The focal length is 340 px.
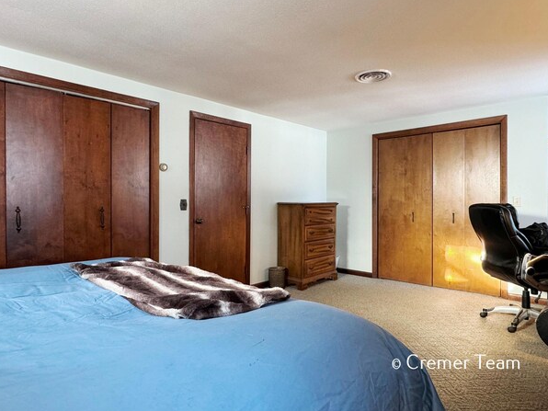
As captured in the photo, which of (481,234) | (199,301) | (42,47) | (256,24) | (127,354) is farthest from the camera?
(481,234)

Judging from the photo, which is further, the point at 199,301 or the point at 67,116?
the point at 67,116

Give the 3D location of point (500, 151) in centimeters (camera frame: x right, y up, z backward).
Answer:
(260, 62, -393)

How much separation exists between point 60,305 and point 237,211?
2.81 metres

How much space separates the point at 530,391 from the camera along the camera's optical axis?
205 cm

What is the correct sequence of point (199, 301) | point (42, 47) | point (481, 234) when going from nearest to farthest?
point (199, 301) < point (42, 47) < point (481, 234)

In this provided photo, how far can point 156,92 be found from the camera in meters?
3.41

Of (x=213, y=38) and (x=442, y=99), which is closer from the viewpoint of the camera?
(x=213, y=38)

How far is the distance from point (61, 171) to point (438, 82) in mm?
3413

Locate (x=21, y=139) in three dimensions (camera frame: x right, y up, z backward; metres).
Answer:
(-1.93, 0.51, -2.63)

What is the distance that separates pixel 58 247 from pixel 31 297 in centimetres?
147

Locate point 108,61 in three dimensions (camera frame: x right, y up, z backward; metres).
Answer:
(-1.33, 1.16, -2.76)

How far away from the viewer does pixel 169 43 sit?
2.43 m

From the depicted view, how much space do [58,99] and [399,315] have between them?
3.59m

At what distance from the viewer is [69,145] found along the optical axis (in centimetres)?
286

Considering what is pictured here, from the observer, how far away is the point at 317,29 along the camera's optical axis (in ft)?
7.21

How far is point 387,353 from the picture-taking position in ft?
3.74

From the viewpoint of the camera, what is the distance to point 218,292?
1411mm

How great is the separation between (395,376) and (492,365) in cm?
175

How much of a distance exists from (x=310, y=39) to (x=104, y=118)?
6.34ft

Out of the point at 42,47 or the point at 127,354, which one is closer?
the point at 127,354

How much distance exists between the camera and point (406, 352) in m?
1.26

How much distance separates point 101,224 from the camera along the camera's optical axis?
120 inches
